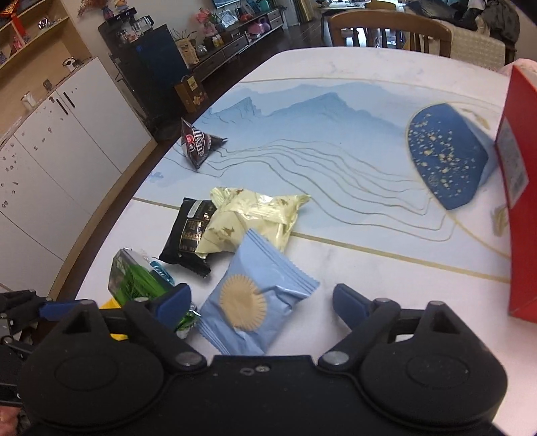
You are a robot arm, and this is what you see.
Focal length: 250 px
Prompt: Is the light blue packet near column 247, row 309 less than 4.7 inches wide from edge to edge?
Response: Yes.

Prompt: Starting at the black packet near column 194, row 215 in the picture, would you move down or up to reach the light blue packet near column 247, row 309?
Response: down

